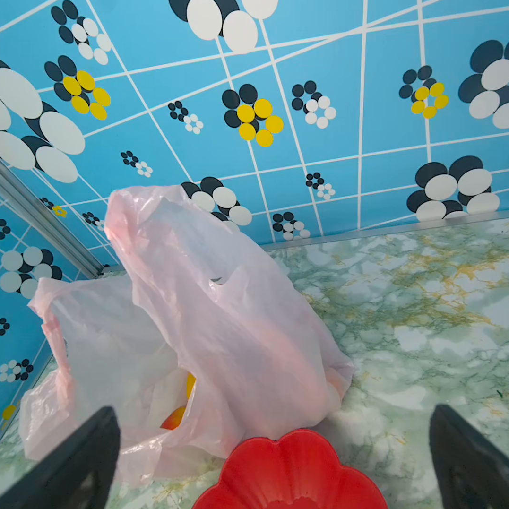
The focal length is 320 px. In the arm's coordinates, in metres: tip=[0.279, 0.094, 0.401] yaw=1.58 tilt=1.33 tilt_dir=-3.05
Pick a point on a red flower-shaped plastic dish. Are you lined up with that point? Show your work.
Red flower-shaped plastic dish: pixel (286, 487)
Spot straight below the gripper: below the image
Error right in the image ≈ -0.098 m
Error up in the image ≈ 0.081 m
Image right, in the arm's axes = (cos(yaw), sin(yaw)) = (cos(1.58), sin(1.58)) = (-0.009, 1.000)
Image up, in the arm's axes = (-sin(yaw), cos(yaw)) = (-1.000, -0.009)
Move = error right × image right + error up × image up = -0.098 × (-0.009, 1.000) + 0.081 × (-1.000, -0.009) = (-0.080, -0.099) m
Goal = tip + move = (0.279, 0.094) + (-0.080, -0.099) = (0.199, -0.005) m
Length of the move = √((-0.080)² + (-0.099)²) = 0.127 m
Lined up (within 0.02 m)? 0.127 ≥ 0.02, so no
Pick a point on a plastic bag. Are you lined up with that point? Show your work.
Plastic bag: pixel (242, 333)
Spot straight below the gripper: below the image
Error right in the image ≈ -0.073 m
Error up in the image ≈ 0.141 m
Image right, in the arm's axes = (cos(yaw), sin(yaw)) = (cos(1.58), sin(1.58)) = (-0.009, 1.000)
Image up, in the arm's axes = (-sin(yaw), cos(yaw)) = (-1.000, -0.009)
Move = error right × image right + error up × image up = -0.073 × (-0.009, 1.000) + 0.141 × (-1.000, -0.009) = (-0.140, -0.074) m
Goal = tip + move = (0.279, 0.094) + (-0.140, -0.074) = (0.139, 0.020) m
Length of the move = √((-0.140)² + (-0.074)²) = 0.158 m
Lined up (within 0.02 m)? 0.158 ≥ 0.02, so no
